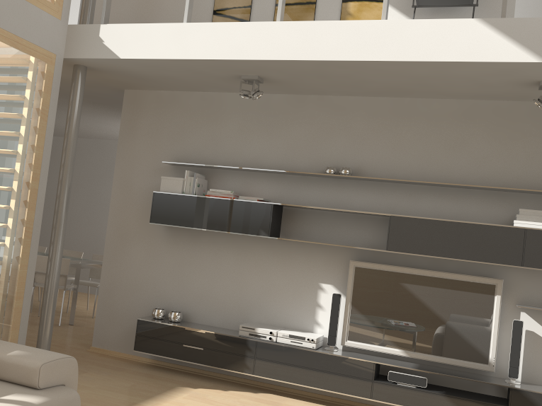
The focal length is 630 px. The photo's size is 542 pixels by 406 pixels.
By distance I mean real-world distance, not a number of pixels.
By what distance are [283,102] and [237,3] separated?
3.67 feet

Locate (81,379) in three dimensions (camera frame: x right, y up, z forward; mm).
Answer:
(-1576, -1473, 5170)

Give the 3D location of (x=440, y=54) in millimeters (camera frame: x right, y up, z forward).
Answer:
(1162, 1027, 4386)

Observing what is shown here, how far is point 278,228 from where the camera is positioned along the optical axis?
5729 mm

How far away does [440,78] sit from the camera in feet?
15.8

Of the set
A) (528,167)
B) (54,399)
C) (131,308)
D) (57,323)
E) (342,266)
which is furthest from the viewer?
(57,323)

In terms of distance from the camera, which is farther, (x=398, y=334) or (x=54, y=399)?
(x=398, y=334)

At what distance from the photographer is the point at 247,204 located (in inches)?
220

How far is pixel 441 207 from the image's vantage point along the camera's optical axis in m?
5.37

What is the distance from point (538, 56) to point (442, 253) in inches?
65.0

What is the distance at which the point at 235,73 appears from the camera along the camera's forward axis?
17.3 ft

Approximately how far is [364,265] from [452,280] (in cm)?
72

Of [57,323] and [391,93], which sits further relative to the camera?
[57,323]

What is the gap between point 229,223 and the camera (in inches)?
221

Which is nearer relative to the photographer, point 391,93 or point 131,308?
point 391,93

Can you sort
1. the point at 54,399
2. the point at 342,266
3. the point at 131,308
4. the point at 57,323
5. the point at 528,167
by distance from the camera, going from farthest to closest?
the point at 57,323, the point at 131,308, the point at 342,266, the point at 528,167, the point at 54,399

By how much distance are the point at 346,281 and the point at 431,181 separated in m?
1.13

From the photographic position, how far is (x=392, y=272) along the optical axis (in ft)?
17.6

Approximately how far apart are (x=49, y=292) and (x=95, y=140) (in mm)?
5933

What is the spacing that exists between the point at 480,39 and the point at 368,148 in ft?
5.02

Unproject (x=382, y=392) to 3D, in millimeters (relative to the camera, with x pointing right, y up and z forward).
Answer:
(886, -1515, 5102)

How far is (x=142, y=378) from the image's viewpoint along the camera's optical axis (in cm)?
545

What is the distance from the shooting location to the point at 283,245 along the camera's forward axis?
227 inches
